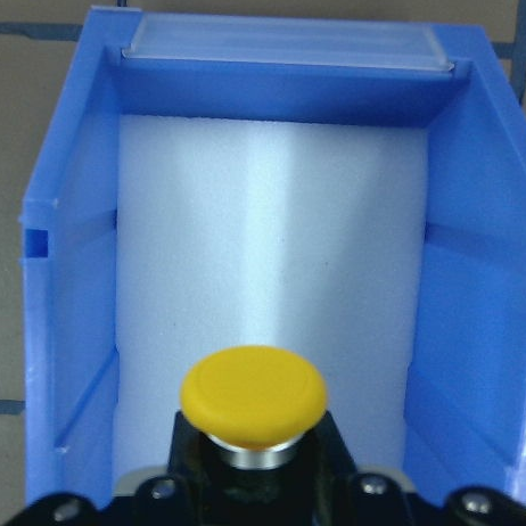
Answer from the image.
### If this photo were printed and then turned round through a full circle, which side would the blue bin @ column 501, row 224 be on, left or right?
right

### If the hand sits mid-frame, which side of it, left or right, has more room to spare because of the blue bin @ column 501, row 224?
left

